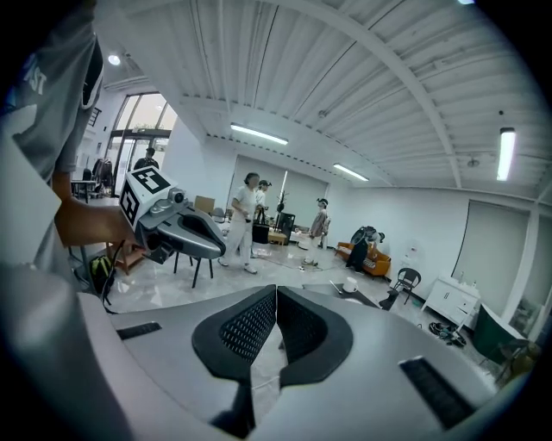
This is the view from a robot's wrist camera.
(1) How far away from the viewer does the spot at pixel column 240, row 173 sit?
Solution: Roughly 4.01 m.
(2) Which is further off, the spot at pixel column 272, row 223 or the spot at pixel column 226, row 221?
Solution: The spot at pixel column 272, row 223.
(3) If I'm looking through this camera, how far away is the spot at pixel column 371, row 282?
Solution: Roughly 2.61 m.
